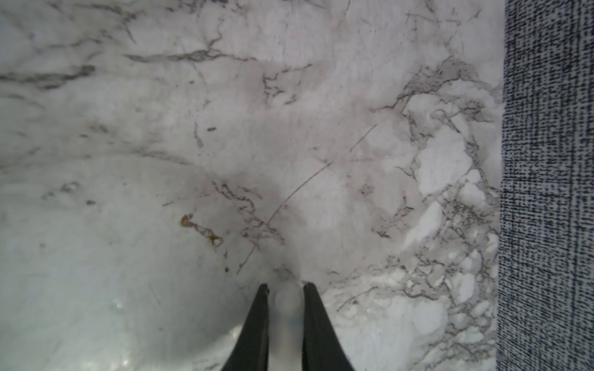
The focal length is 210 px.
the spot at (163, 161)-to-spot at (506, 106) depth gap	3.4 inches.
Euclidean distance the spot at (402, 46) to the spot at (288, 268)	5.2 inches.
distance camera to the spot at (89, 30)	2.7 inches.
the spot at (253, 80) camera distance	3.5 inches.
depth to the spot at (485, 258)	6.7 inches.
the spot at (288, 268) distance to camera	4.0 inches.
